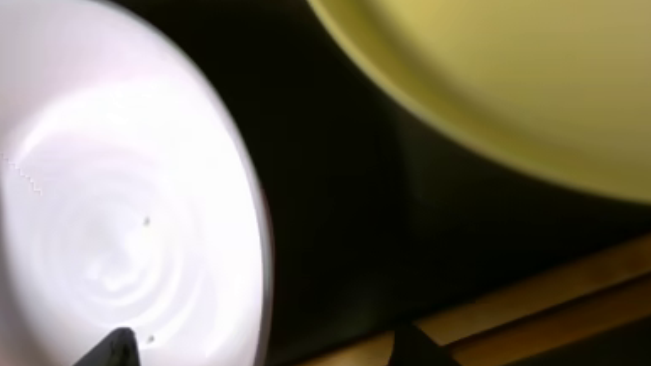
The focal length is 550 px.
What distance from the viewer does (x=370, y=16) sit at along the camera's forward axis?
136mm

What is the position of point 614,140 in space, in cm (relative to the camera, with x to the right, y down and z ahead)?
(6.4, -1.0, 13.1)

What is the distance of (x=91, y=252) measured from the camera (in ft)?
0.48

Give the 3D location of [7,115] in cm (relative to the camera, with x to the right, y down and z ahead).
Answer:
(-8.5, -1.8, 13.6)

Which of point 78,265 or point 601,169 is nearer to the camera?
point 601,169

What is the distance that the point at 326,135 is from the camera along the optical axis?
14.6 cm

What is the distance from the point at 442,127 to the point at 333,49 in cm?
3.9

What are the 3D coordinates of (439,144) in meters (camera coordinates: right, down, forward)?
(0.028, -0.010, 0.141)

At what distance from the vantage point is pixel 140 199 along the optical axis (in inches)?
5.65

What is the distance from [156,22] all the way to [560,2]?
0.346ft

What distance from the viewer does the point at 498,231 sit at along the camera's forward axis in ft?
0.46

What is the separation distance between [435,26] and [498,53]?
0.053 ft

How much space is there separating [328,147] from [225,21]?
4.6 cm

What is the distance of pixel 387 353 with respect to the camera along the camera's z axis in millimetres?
141

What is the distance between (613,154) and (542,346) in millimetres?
46

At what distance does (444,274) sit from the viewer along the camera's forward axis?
0.14 metres

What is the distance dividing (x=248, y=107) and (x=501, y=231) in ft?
0.24

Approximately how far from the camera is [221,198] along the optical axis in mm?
135

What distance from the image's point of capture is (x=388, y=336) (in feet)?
0.47
